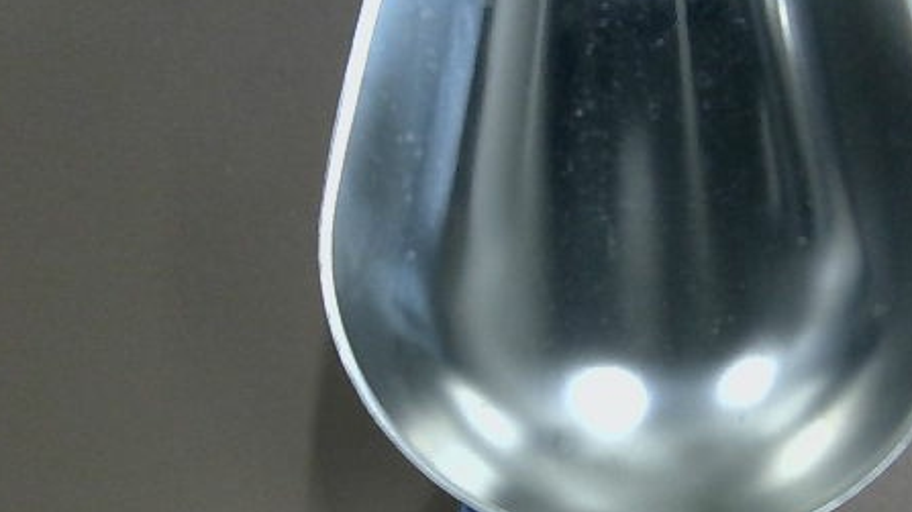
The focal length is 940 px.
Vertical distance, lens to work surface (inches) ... 7.6
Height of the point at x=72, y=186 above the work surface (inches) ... 0.0
